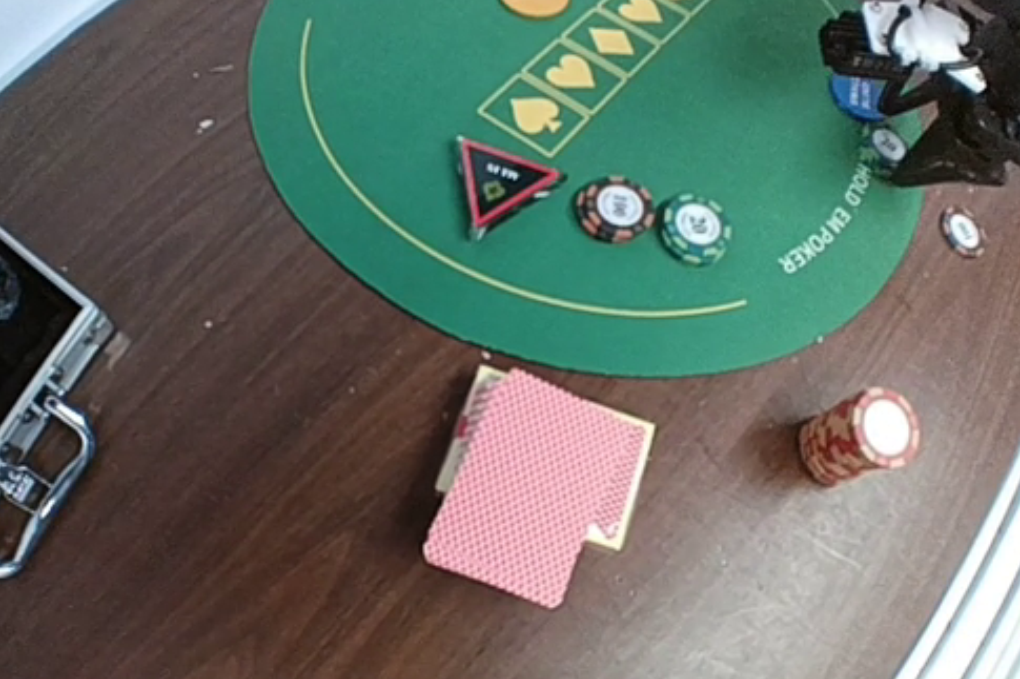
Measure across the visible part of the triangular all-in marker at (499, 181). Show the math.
Physical size ≈ 5.3 cm
Endpoints: (465, 188), (556, 170)
Size in the image = sqrt((556 - 465)^2 + (188 - 170)^2) = 93 px
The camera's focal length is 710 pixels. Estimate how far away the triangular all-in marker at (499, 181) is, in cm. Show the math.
Distance from the camera = focal length * physical size / size in the image = 710 * 5.3 / 93 = 40.5 cm
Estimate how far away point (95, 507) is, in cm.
33.2
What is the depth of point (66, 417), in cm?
32.3
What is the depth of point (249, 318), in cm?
36.7
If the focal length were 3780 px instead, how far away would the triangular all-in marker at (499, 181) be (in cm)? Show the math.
Distance from the camera = focal length * physical size / size in the image = 3780 * 5.3 / 93 = 215.4 cm
